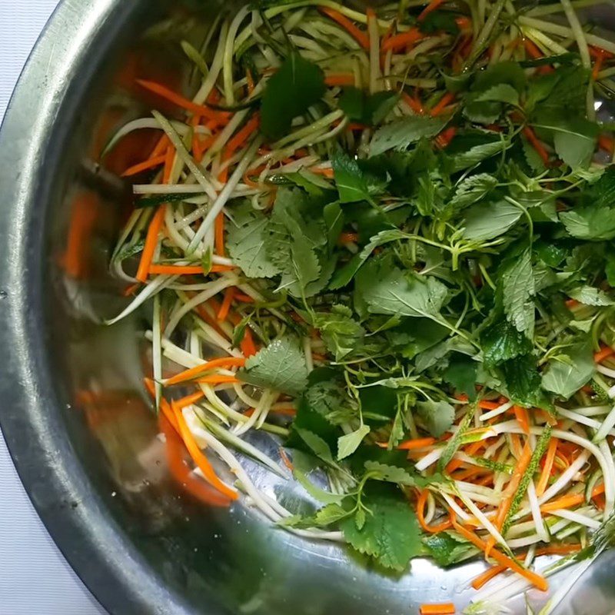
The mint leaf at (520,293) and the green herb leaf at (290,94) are 14.0 cm apart.
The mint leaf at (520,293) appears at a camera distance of 48.9 cm.
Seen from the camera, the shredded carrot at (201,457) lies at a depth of 51.7 cm.
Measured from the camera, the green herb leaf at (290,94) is 49.3 cm away.
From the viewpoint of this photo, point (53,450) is 44.7 cm away.
